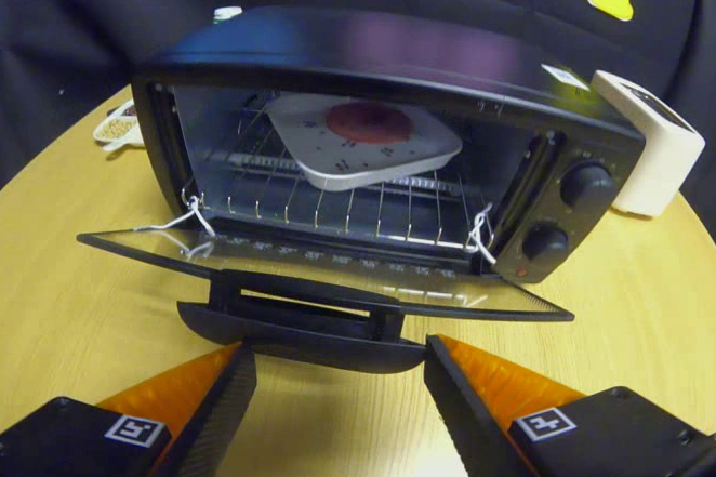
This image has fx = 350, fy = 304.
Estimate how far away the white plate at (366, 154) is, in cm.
33.4
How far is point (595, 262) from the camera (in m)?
0.320
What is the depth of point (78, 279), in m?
0.263
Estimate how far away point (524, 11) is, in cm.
56.0
